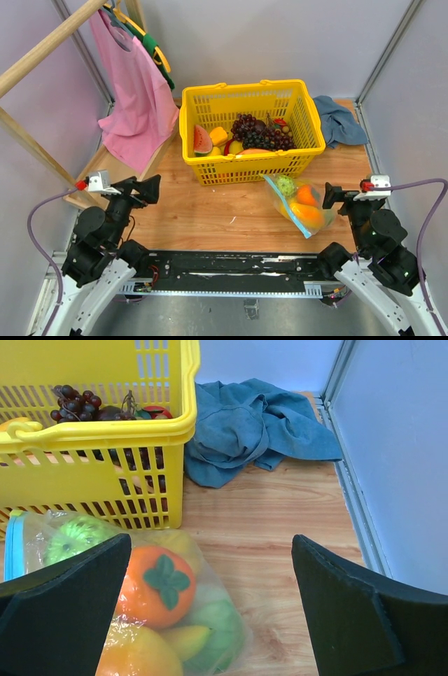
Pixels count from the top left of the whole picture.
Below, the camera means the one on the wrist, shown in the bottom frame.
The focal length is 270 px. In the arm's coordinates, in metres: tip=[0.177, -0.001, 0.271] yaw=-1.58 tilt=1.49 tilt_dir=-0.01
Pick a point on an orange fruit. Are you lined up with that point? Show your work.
Orange fruit: pixel (157, 585)
Going straight down, the gripper lands at: (209, 618)
Gap right in the picture ≈ -0.048 m
Gap up in the picture ≈ 0.017 m
Picture right, in the arm's axes = (cos(yaw), sin(yaw)) = (cos(-1.58), sin(-1.58)) = (-0.009, -1.000)
Picture up, in the arm's axes = (-sin(yaw), cos(yaw)) = (1.000, -0.009)
Move = gap right × picture right + gap up × picture up = -0.048 × (-0.009, -1.000) + 0.017 × (1.000, -0.009) = (0.017, 0.048) m
Target = tip + move = (0.177, -0.001) + (0.017, 0.048) = (0.194, 0.047) m
Length of the move = √(0.017² + 0.048²) = 0.051 m
Lined up (within 0.02 m)? 0.051 ≥ 0.02, so no
